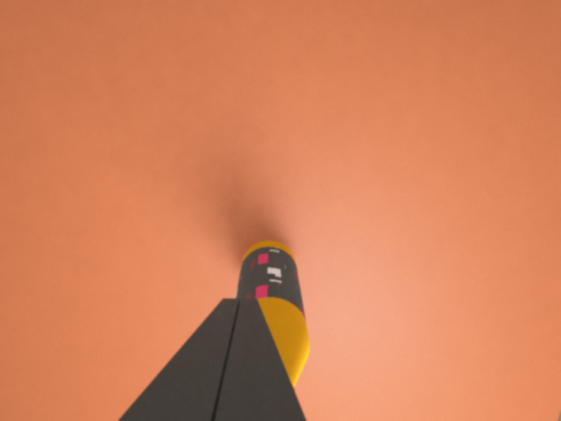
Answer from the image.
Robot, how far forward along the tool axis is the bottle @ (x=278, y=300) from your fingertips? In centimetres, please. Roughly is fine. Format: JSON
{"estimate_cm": 9}
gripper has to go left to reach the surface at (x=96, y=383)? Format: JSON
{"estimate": true}
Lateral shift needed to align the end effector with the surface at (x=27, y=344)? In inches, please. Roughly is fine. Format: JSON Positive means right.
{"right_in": -10}
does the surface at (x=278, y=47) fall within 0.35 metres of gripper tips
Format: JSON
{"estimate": true}
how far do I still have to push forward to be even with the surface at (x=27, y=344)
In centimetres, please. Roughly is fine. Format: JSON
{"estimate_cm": 19}
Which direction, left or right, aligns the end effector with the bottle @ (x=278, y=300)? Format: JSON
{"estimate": "right"}
